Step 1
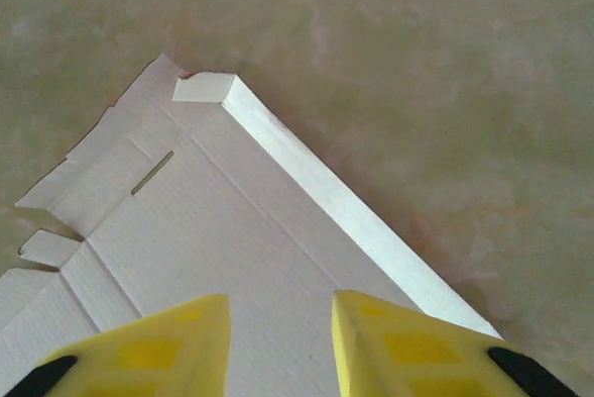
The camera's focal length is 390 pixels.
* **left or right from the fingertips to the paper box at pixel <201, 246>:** left
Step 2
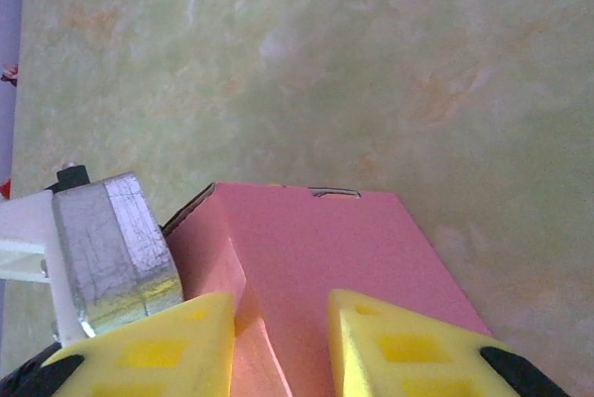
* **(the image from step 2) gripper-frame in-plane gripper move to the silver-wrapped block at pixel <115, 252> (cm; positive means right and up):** -4.0, +1.1
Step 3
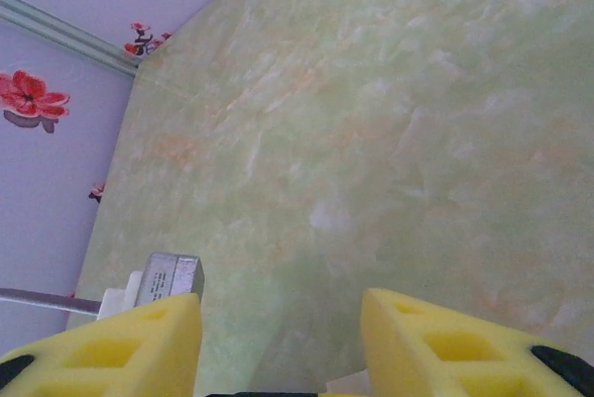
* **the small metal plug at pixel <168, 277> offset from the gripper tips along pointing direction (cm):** 6.9
